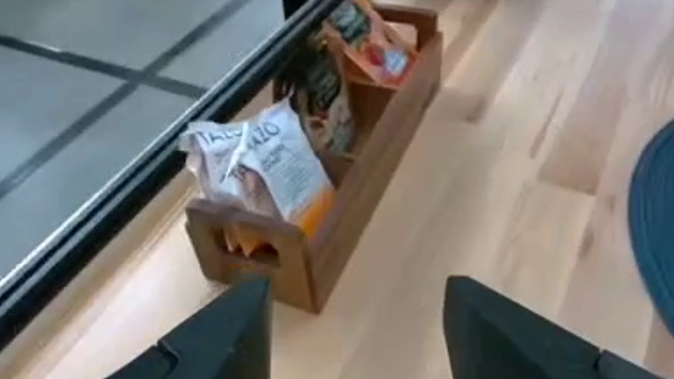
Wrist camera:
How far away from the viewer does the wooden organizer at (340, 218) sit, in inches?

around 12.8 inches

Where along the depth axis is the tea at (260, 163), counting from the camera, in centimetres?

around 31.3 centimetres

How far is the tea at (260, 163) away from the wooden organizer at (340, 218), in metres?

around 0.054 metres

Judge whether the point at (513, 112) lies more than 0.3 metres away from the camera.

yes

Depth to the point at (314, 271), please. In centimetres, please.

around 30.6 centimetres

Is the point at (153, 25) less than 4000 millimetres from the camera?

yes

